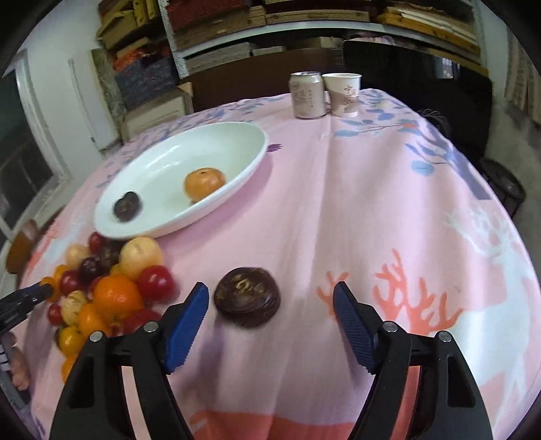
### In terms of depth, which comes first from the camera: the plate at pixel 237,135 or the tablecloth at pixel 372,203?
tablecloth

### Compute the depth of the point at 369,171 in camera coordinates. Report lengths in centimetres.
19.9

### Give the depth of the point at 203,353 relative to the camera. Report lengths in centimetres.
11.5

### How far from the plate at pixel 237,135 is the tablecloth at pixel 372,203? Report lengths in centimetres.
22.7

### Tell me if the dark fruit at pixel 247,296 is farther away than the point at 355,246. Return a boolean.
false

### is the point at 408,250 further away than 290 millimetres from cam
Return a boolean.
false

